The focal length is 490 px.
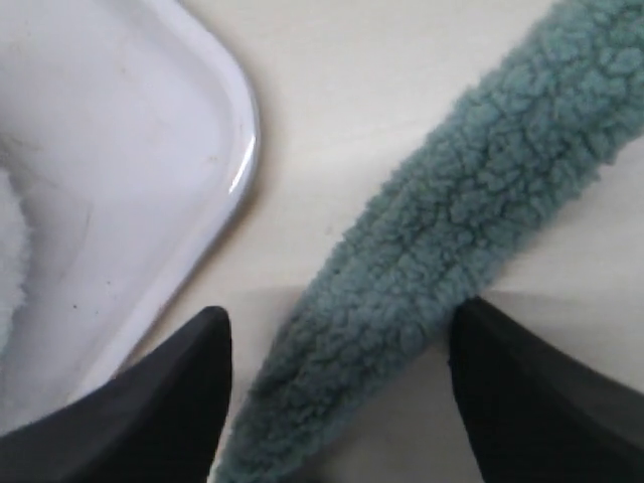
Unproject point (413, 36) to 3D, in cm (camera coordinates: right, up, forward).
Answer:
(2.4, 4.8, 12.8)

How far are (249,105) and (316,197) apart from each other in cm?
3.3

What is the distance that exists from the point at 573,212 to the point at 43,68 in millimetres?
170

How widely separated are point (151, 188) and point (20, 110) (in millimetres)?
61

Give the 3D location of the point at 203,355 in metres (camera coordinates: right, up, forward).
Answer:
(-0.023, -0.026, 0.098)

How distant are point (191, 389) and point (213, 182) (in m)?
0.072

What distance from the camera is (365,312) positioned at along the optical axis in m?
0.122

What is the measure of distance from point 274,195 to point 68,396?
0.103 metres

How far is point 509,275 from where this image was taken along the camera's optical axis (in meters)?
0.124

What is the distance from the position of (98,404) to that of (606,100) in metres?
0.110

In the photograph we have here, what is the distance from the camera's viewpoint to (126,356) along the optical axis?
0.530ft

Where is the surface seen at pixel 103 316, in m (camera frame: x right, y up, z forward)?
(-0.073, -0.032, 0.168)

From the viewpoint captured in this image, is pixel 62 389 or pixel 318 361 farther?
pixel 62 389

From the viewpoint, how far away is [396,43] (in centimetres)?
13.0

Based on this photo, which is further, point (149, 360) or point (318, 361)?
point (318, 361)

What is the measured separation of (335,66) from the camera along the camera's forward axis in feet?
0.446

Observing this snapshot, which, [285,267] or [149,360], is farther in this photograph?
[285,267]

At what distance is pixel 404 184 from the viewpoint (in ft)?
0.404

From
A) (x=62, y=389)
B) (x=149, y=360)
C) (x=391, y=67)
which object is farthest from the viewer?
(x=62, y=389)

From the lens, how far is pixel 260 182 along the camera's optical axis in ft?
0.478

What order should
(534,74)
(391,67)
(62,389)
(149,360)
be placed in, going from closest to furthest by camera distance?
(149,360) < (534,74) < (391,67) < (62,389)

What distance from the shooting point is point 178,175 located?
0.154m

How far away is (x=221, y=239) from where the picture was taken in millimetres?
151
